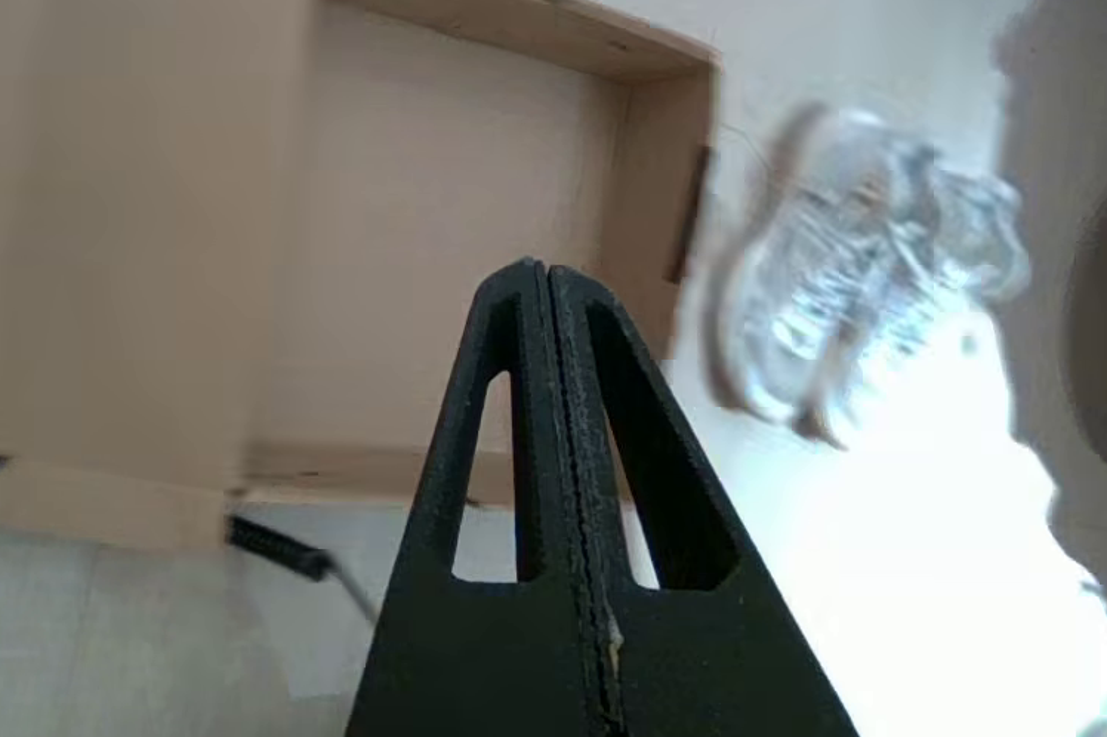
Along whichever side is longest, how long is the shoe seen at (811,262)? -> It comes to about 11.8 inches.
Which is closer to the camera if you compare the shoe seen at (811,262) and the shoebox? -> The shoebox is closest.
